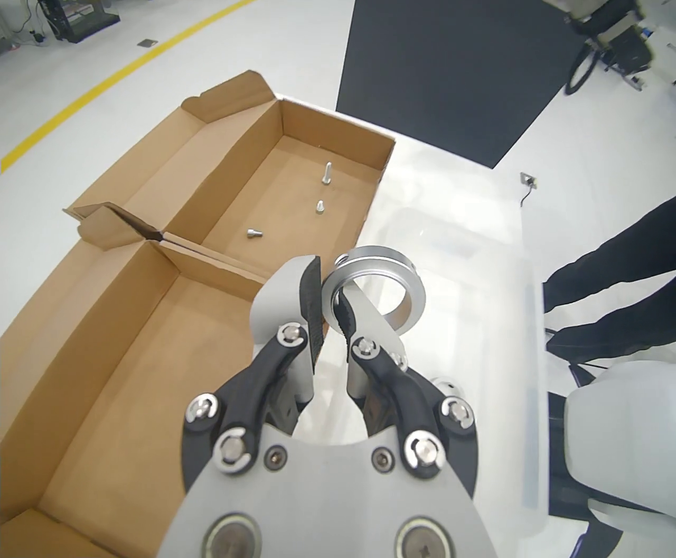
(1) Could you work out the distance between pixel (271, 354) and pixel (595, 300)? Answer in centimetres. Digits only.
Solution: 202.1
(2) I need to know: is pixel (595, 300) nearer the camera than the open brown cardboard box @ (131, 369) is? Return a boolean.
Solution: false
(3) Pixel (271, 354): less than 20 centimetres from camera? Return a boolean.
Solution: true
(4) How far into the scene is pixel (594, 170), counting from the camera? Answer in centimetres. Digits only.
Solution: 203.1
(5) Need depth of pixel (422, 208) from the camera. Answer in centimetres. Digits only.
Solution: 44.8
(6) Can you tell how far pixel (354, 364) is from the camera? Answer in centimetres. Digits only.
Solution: 8.7
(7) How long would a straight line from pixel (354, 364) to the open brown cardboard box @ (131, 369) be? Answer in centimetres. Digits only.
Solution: 31.2
